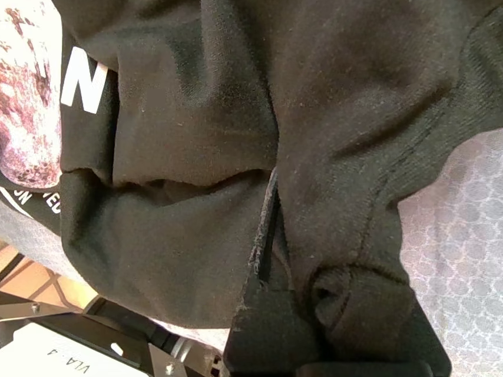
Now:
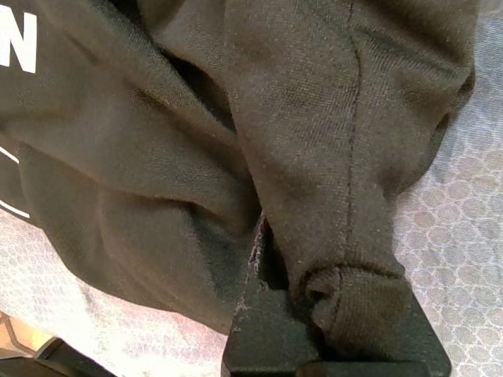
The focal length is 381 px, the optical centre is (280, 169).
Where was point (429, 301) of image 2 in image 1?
[500, 245]
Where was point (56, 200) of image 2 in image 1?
[84, 150]
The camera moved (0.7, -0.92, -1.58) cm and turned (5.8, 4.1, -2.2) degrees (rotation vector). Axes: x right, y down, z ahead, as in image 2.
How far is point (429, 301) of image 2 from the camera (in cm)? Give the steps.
Match in image 1: (500, 245)
Lens distortion: small
Corrected for the turn = (500, 245) rotated by (-5.8, -4.1, 2.2) degrees = (466, 290)
Disparity in x = 466 - 429 = 37 px
Pixels from centre = 466 - 280 = 186 px
Depth = (focal length × move right - pixels from centre × move ahead) / disparity = (381 × 0.7 - 186 × (-1.58)) / 37 = (266.7 - (-293.88)) / 37 = 560.58 / 37 = 15.2 cm
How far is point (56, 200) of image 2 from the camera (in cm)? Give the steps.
Match in image 1: (84, 150)
Lens distortion: small
Corrected for the turn = (84, 150) rotated by (-5.8, -4.1, 2.2) degrees = (49, 180)
Disparity in y = 180 - 200 = -20 px
Pixels from centre = 180 - 169 = 11 px
Depth = (focal length × move down - pixels from centre × move ahead) / disparity = (381 × (-0.92) - 11 × (-1.58)) / (-20) = (-350.52 - (-17.38)) / (-20) = -333.14 / (-20) = 16.7 cm
